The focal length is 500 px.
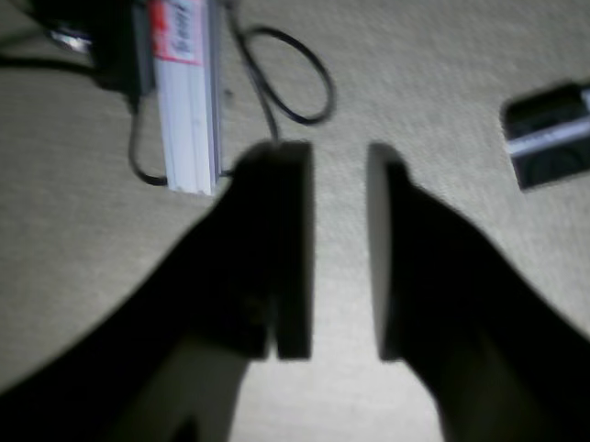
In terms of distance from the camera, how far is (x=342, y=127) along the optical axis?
0.751 metres

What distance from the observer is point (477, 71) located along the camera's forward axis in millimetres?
680

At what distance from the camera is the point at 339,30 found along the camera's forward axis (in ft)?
2.229

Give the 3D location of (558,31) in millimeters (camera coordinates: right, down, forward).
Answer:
(350, -252, 637)

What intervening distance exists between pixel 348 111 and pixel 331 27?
12.0 centimetres

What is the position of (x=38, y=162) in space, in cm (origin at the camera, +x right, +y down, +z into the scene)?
(-42.2, -9.7, 87.0)

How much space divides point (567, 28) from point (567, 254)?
37.8 cm

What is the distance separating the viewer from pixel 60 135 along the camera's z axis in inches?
32.98

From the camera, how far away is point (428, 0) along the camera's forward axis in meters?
0.644

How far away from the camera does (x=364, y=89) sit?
0.716 m

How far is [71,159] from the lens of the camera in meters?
0.858

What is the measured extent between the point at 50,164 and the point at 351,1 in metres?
0.558

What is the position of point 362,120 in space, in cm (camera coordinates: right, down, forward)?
(10.2, -14.9, 74.2)

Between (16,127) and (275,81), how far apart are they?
43.2 centimetres

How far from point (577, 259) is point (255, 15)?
652mm

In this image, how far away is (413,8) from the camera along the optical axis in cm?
65.2

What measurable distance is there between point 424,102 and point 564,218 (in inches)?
12.26

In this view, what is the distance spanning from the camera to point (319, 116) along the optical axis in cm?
74.9
